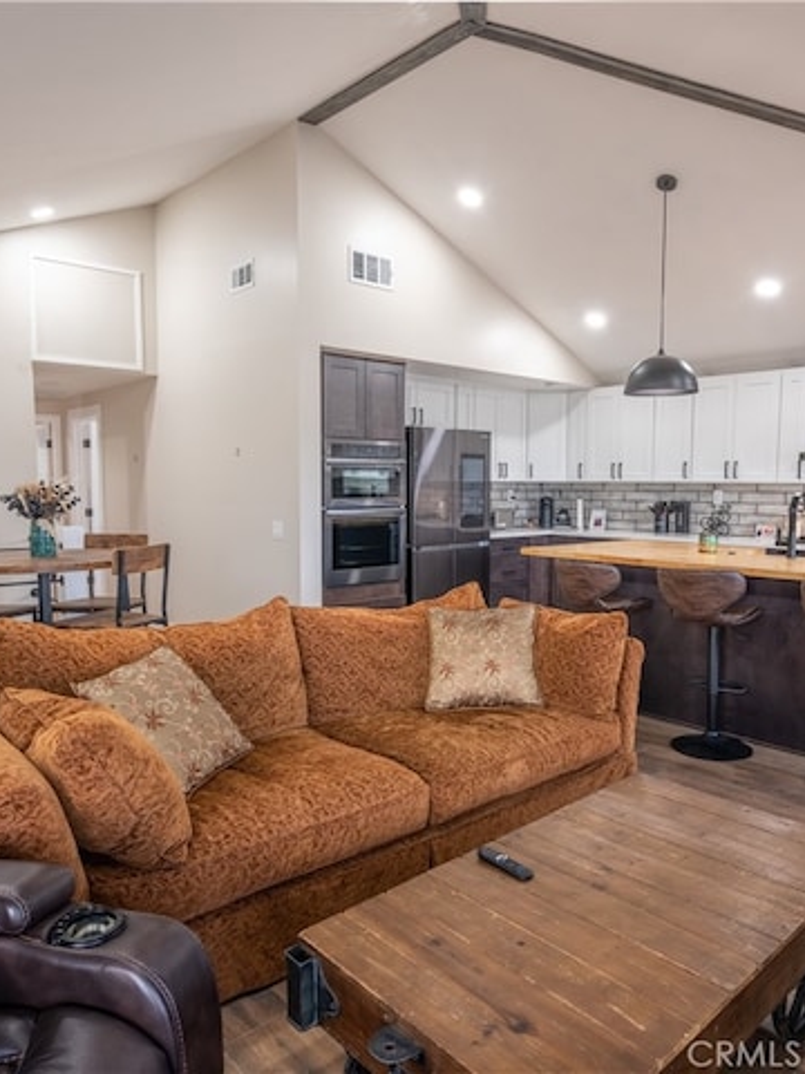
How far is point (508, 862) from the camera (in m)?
1.87
